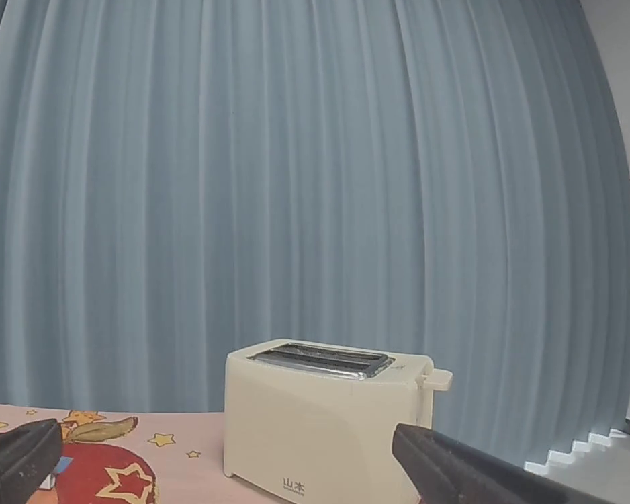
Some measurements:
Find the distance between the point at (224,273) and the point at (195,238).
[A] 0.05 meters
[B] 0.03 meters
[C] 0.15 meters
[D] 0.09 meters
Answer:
C
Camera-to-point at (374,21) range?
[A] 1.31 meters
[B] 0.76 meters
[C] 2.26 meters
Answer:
A
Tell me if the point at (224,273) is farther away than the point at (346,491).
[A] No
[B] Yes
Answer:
B
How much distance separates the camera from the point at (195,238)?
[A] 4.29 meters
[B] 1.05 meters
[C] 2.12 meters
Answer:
B
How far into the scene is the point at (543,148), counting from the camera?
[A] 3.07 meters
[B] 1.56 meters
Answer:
B
